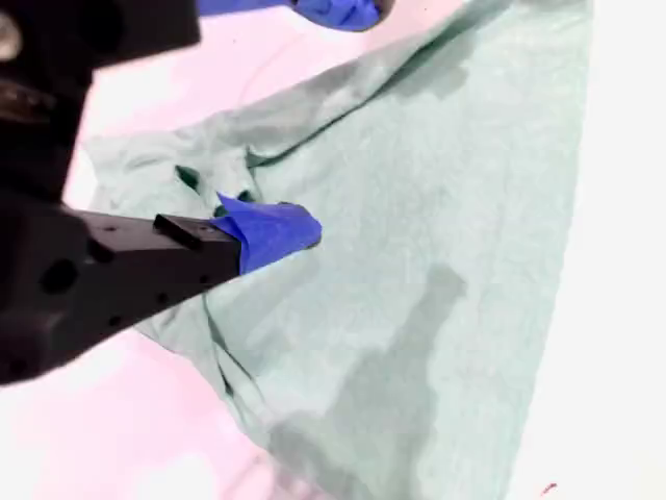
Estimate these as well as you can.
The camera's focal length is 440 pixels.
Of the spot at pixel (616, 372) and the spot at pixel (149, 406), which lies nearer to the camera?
The spot at pixel (616, 372)
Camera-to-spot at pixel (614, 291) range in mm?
Approximately 145mm
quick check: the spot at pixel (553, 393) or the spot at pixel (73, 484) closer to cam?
The spot at pixel (553, 393)
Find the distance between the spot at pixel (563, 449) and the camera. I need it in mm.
Approximately 145mm
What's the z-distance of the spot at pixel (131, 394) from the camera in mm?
Approximately 255mm
